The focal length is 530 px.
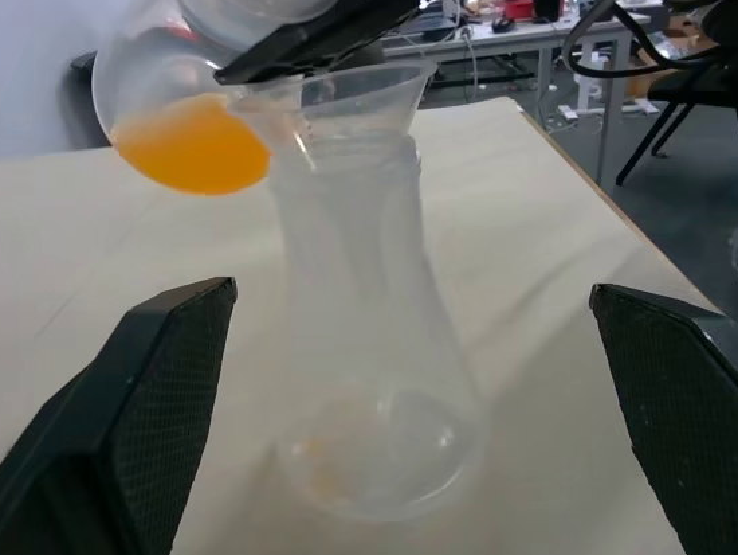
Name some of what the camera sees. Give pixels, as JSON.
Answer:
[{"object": "bottle", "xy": [364, 343]}, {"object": "orange liquid", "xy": [196, 149]}, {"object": "small clear funnel", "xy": [350, 85]}]

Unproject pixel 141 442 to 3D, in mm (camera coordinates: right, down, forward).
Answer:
(-27, 20, 64)

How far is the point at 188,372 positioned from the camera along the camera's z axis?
7.7 cm

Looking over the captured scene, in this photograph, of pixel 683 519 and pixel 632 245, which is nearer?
pixel 683 519

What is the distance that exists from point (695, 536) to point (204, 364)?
0.075 m

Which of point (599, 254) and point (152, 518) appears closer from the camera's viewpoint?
point (152, 518)

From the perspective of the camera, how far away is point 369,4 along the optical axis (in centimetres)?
14.9

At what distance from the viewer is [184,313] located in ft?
0.253

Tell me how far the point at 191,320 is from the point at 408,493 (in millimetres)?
150

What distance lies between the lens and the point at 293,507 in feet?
0.667

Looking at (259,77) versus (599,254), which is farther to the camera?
(599,254)

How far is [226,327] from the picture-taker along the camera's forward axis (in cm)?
9.9

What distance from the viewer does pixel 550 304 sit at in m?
0.299

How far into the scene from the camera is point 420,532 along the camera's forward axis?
0.614ft

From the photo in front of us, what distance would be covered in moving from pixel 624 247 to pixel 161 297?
0.331 metres

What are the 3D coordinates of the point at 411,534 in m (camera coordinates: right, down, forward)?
(0.015, 0.091, 0.187)

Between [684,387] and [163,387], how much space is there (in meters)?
0.070

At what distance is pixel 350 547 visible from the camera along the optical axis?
18.6 centimetres
